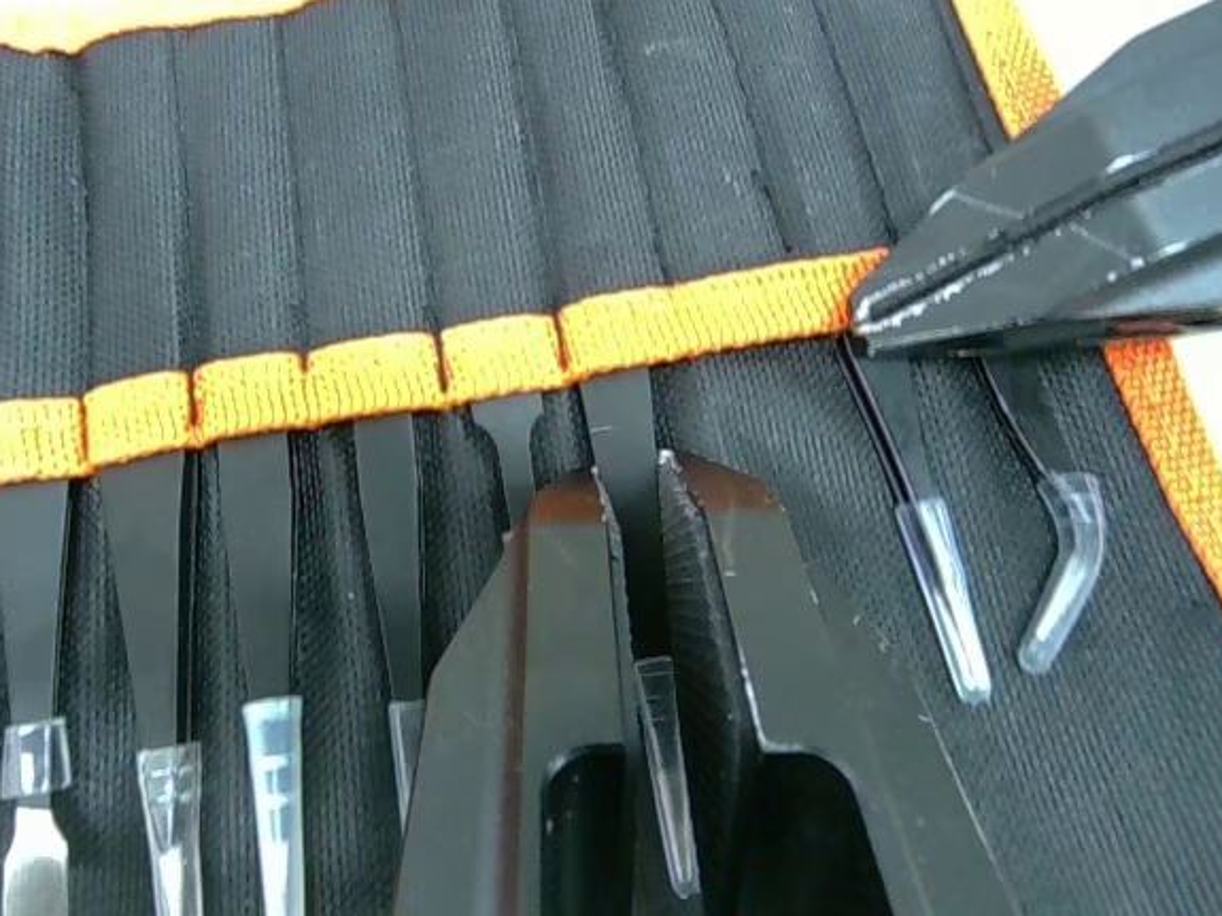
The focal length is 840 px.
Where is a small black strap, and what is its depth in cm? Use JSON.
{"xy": [30, 513], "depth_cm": 9.9}
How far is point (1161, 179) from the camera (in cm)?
8.7
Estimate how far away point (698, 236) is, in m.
0.112
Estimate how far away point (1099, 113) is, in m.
0.093
